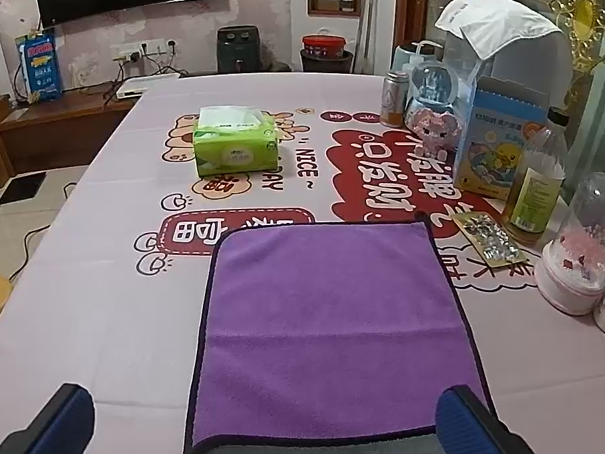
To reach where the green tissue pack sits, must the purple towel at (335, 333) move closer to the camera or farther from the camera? Farther.
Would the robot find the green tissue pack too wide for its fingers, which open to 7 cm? Yes.
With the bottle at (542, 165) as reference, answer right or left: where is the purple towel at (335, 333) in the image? Left.
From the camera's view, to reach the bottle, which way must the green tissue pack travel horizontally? Right.
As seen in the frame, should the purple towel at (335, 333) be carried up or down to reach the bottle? Up.
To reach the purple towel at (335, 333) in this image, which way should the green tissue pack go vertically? Down.
